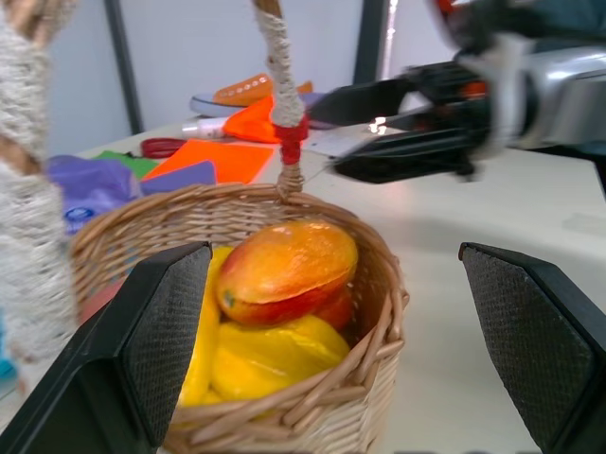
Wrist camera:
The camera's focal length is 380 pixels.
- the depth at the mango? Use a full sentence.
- Looking through the camera, the mango is about 209 millimetres away.
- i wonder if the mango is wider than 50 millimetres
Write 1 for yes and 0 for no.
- 1
